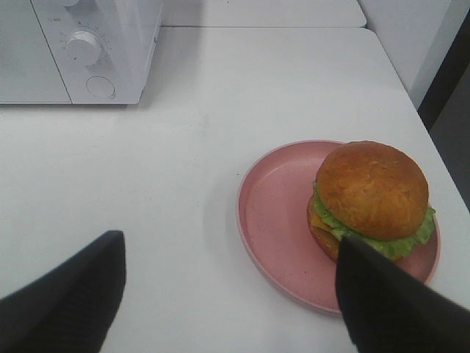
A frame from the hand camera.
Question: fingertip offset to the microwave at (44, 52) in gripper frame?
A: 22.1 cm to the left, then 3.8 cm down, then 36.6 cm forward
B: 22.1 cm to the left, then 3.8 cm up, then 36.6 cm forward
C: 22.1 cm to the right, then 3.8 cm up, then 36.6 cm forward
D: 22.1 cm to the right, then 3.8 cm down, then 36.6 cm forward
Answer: B

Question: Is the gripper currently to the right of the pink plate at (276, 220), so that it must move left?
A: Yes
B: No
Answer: B

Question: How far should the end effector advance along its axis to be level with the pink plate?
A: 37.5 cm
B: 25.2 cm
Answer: B

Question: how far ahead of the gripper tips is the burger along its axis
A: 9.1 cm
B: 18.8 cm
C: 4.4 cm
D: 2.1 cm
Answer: B

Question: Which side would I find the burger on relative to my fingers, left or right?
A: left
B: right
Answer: B

